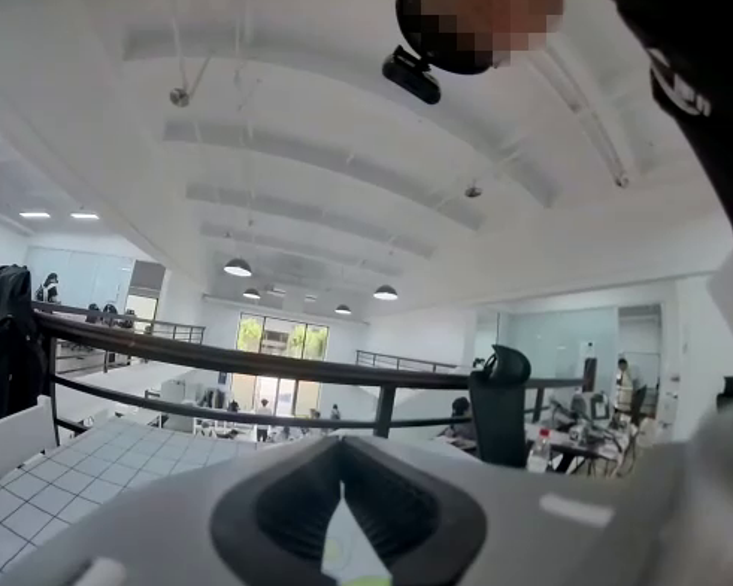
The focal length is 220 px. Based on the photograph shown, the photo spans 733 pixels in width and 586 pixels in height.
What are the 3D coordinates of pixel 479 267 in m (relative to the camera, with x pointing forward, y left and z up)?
(4.119, -2.120, 0.505)

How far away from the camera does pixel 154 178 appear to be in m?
2.41

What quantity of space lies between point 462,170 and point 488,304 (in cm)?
231.0

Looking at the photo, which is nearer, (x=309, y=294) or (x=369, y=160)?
(x=369, y=160)

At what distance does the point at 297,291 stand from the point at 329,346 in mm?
1713

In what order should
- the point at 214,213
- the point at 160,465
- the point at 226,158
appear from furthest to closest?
1. the point at 214,213
2. the point at 226,158
3. the point at 160,465

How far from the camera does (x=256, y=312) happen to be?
5361 millimetres

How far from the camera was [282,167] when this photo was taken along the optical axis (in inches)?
122.54

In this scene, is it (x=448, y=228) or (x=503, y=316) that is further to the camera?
(x=503, y=316)

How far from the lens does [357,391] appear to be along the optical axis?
495.2 cm

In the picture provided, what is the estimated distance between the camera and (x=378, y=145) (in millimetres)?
2801

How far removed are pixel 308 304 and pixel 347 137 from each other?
4215mm

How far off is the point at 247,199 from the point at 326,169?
169.9 centimetres

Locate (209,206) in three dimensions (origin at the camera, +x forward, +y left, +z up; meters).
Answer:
(3.622, 2.907, 1.759)

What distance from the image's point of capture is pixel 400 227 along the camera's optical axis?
14.608 feet

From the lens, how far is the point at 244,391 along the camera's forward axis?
486.8cm

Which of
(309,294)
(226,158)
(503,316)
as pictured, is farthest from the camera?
(309,294)

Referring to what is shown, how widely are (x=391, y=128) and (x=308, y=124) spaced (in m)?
1.02

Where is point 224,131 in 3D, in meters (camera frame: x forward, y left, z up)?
(2.407, 1.801, 2.264)

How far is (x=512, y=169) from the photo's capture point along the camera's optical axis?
261.7 centimetres

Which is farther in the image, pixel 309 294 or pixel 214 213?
pixel 309 294

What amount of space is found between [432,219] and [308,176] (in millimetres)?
2297

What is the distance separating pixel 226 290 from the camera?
516.0 centimetres
